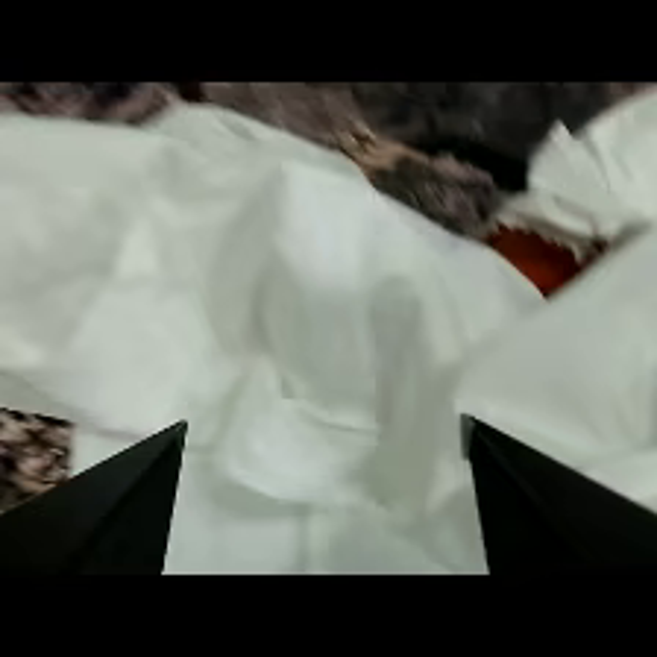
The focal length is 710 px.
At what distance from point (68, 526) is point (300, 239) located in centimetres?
26.8

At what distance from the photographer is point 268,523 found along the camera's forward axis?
0.389 m

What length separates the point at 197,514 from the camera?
1.227 feet

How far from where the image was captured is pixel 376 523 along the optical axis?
412mm

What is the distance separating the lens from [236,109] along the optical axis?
34.7cm

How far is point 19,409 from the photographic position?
1.091ft

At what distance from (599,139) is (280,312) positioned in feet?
0.651

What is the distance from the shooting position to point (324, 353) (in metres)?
0.353

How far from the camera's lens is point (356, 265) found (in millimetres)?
343

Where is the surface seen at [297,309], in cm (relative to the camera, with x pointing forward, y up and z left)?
(34.4, 1.5, 0.4)

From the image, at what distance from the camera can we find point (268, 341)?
359 millimetres

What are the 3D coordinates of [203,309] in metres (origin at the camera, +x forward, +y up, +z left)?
(0.357, 0.015, 0.052)

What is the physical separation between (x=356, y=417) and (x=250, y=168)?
14.0cm

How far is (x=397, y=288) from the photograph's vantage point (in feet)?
1.112

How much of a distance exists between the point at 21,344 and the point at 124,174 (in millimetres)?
94

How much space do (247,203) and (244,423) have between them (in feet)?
0.380

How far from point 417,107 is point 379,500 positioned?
219 mm

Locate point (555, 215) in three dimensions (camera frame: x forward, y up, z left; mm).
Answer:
(382, 67, -135)
